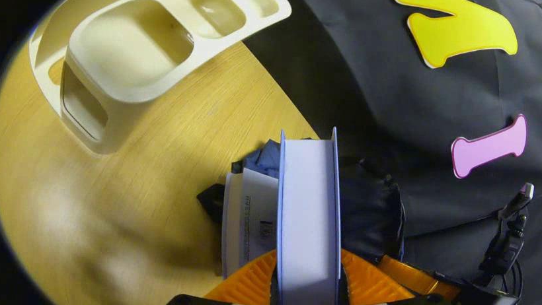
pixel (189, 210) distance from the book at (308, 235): 188 millimetres
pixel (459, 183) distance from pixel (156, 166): 759 millimetres
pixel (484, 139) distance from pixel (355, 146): 365 millimetres
